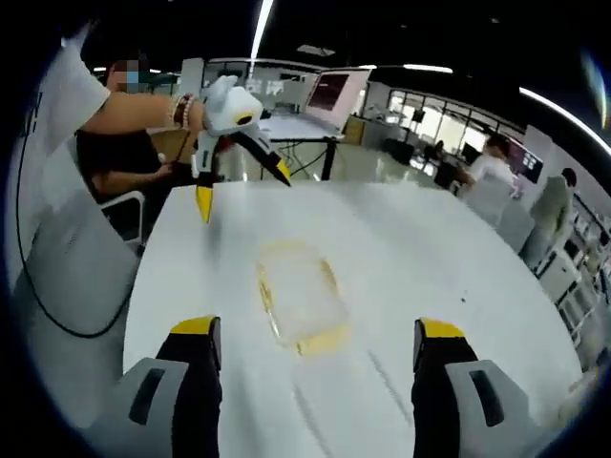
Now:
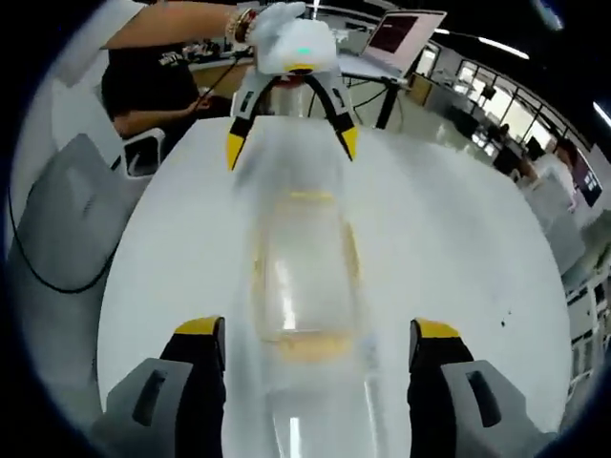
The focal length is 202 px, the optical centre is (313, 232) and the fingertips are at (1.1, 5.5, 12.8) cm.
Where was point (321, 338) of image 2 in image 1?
[322, 336]
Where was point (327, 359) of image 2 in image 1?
[331, 351]
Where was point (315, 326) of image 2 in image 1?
[315, 328]
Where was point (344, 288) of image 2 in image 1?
[330, 300]
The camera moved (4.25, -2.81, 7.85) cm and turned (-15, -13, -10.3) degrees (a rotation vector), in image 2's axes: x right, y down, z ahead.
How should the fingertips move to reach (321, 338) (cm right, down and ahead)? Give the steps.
Same point in image 1: (322, 336)
Lens distortion: small
Without the rotation = (322, 336) rotated by (15, 13, 10.3) degrees = (353, 282)
Parallax in y = 282 - 338 = -56 px
Pixels from centre = 282 - 232 = 50 px
Depth = (focal length · move down - pixels from centre · move ahead) / parallax = (202 · (-2.81) - 50 · 7.85) / (-56) = (-567.62 - 392.5) / (-56) = -960.12 / (-56) = 17.1 cm
Right of the camera ≈ 0.8 cm
Down from the camera ≈ 9.9 cm
Offset = (right, down, depth) - fingertips = (0.8, 9.9, 17.1) - (1.1, 5.5, 12.8) = (-0.3, 4.4, 4.3) cm
Between the fingers? no
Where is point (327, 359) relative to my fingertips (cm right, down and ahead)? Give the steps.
Same point in image 1: (331, 351)
Lens distortion: large, but it has little effect on this depth
Without the rotation = (331, 351) rotated by (15, 13, 10.3) degrees = (358, 296)
Parallax in y = 296 - 359 = -63 px
Pixels from centre = 296 - 232 = 64 px
Depth = (focal length · move down - pixels from centre · move ahead) / parallax = (202 · (-2.81) - 64 · 7.85) / (-63) = (-567.62 - 502.4) / (-63) = -1070.02 / (-63) = 17.0 cm
Right of the camera ≈ 1.5 cm
Down from the camera ≈ 12.5 cm
Offset = (right, down, depth) - fingertips = (1.5, 12.5, 17.0) - (1.1, 5.5, 12.8) = (0.4, 7.0, 4.2) cm
Between the fingers? no
